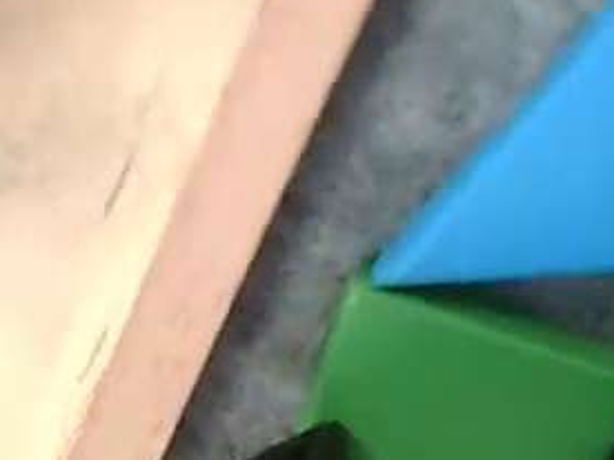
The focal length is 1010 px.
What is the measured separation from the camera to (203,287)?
113 millimetres

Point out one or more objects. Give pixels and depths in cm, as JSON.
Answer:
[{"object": "green square", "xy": [479, 401], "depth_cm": 11.4}, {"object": "tray", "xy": [263, 185], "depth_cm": 10.8}]

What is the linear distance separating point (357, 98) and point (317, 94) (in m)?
0.010

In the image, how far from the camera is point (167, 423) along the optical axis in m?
0.119

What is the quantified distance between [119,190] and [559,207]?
4.9 centimetres

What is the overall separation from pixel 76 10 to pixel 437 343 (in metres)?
0.053

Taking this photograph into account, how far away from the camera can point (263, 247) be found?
12.0 cm

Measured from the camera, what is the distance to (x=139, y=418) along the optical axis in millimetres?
119

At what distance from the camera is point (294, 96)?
104 mm

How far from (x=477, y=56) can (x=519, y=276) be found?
0.080 ft

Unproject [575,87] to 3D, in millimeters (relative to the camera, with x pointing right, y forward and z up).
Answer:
(27, 102, 14)

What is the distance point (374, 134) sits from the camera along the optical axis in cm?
11.4

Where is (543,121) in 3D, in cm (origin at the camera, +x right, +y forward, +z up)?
(2.5, 10.4, 1.1)

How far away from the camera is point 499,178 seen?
10.7cm

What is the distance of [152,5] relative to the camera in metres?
0.109
